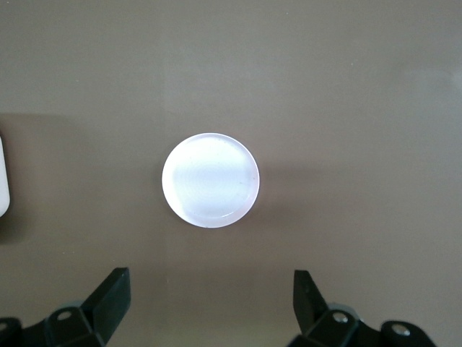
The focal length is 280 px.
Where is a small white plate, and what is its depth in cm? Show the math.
Position in the image: (211, 177)
Endpoints: (162, 180), (258, 180)
Apparent span = 258 - 162 = 96 px
Real span: about 18.6 cm
Distance from the camera = focal length * real span / apparent span = 280 * 18.6 / 96 = 54.2 cm
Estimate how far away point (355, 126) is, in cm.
53.7
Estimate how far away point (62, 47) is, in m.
0.50
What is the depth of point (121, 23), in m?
0.49
